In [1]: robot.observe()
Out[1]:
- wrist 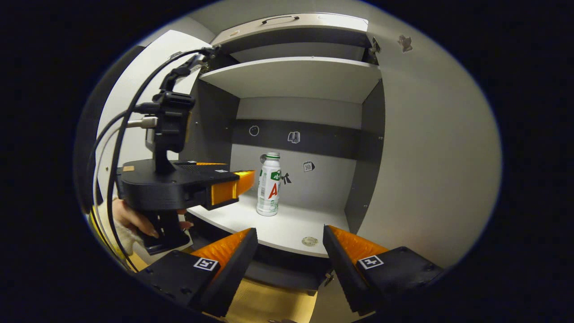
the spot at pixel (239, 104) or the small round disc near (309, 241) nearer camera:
the small round disc near (309, 241)
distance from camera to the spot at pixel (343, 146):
43.7 centimeters
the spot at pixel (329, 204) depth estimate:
47.5 centimeters
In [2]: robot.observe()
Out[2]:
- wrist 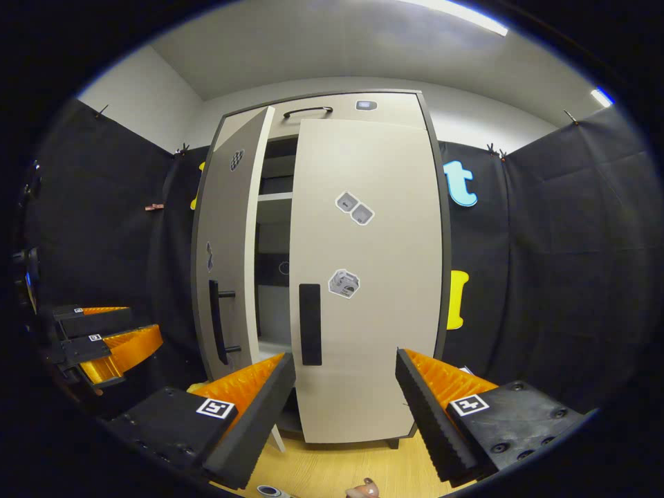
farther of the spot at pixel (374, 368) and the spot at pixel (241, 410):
the spot at pixel (374, 368)
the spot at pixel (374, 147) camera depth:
33.5 centimeters
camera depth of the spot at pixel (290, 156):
54.9 centimeters
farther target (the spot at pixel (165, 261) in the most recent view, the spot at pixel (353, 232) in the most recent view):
the spot at pixel (165, 261) in the most recent view
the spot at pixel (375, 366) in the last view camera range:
30.6 centimeters
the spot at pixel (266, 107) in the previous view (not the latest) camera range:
49.1 centimeters
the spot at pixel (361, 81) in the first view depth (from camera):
26.3 centimeters
